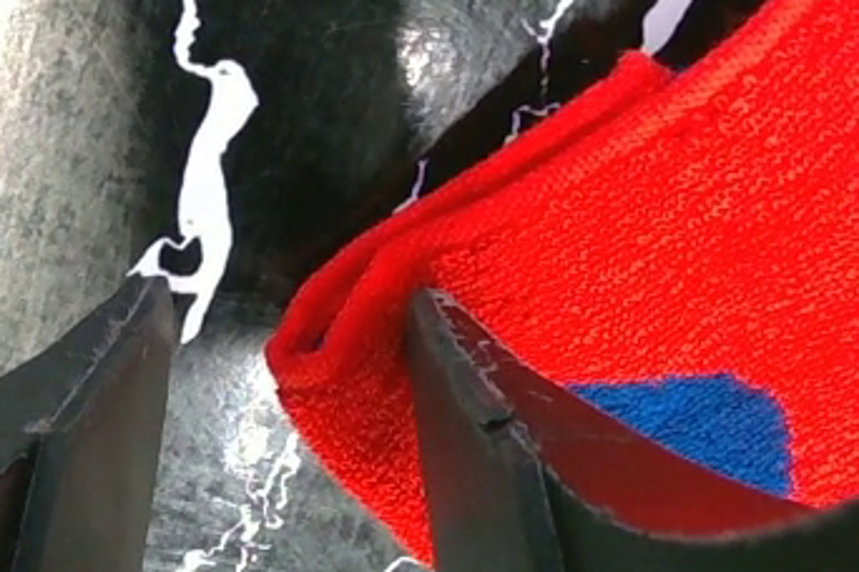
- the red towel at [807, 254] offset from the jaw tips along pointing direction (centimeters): 0.5
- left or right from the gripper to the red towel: right
